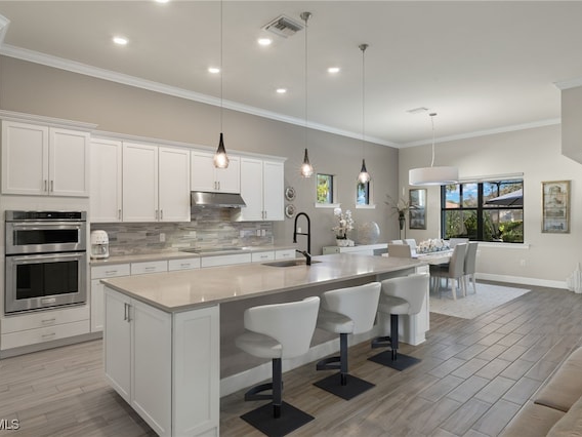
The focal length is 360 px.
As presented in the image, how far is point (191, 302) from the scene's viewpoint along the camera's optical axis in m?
2.11

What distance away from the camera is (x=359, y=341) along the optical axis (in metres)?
4.02

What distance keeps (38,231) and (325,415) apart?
3.30 meters

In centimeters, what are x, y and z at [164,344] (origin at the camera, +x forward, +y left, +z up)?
(208, 73, -73)

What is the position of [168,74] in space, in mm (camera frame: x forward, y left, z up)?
(4681, 1602, 1878)

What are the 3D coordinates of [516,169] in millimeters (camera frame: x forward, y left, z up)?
(7631, -4610, 996)

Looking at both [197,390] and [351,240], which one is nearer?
[197,390]

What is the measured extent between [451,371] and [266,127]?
4808mm

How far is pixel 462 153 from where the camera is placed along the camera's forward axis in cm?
841

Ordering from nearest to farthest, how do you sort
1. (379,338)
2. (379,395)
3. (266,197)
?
(379,395) < (379,338) < (266,197)

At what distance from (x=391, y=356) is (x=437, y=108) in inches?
178

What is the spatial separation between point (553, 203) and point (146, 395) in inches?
308

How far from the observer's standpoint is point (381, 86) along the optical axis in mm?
5272

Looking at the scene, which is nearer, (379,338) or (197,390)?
(197,390)

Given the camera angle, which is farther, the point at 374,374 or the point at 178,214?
the point at 178,214

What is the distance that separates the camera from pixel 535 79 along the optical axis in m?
5.08

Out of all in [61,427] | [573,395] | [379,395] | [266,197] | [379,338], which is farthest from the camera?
[266,197]

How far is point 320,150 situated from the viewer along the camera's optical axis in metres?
7.50

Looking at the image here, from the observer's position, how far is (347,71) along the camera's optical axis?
4697mm

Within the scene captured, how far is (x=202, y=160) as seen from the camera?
206 inches

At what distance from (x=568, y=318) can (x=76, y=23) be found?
689cm

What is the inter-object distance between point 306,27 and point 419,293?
9.25ft

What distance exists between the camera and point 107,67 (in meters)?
4.43
